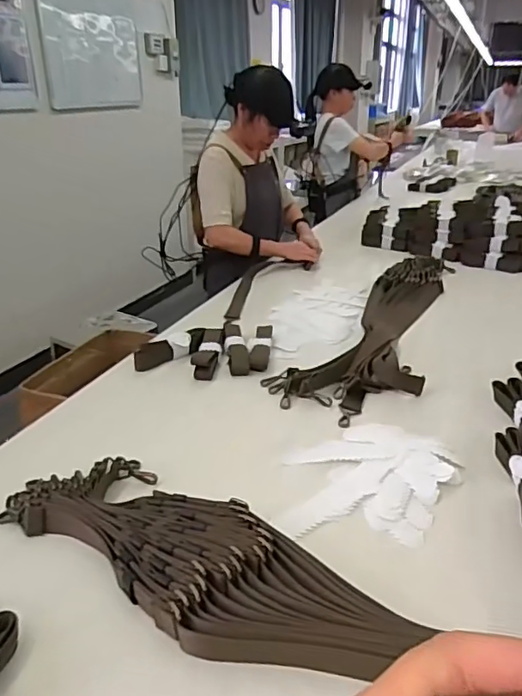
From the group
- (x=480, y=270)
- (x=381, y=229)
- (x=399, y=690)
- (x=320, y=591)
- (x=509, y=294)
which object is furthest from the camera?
(x=381, y=229)

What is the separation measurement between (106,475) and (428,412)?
55.5cm

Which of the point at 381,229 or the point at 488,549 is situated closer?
the point at 488,549

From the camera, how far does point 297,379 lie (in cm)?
101.4

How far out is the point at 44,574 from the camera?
636 millimetres

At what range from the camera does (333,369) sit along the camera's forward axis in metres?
1.037

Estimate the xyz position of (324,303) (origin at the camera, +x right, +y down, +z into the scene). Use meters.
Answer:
(0.168, -0.118, 1.464)

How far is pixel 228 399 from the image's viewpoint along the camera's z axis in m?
1.036

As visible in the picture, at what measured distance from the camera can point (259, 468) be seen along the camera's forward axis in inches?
32.56

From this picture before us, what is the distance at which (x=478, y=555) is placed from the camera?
2.191 ft

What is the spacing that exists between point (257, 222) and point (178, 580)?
1.383 meters

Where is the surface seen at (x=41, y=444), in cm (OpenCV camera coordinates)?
(-35.4, 15.6, 88.7)

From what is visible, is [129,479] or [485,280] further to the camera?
[485,280]

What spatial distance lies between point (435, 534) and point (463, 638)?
23.39 inches

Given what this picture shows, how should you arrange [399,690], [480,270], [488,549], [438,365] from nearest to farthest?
[399,690] < [488,549] < [438,365] < [480,270]

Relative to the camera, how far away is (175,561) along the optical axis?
2.014 feet

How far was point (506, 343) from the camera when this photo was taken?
4.007ft

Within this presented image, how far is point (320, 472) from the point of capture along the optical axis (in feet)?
2.683

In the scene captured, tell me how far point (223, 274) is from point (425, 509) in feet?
4.215

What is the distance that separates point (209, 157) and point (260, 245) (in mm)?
321

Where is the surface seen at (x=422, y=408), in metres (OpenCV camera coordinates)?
(0.290, 0.109, 0.984)

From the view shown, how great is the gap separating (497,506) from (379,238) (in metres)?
1.446

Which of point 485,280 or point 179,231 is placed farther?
point 179,231
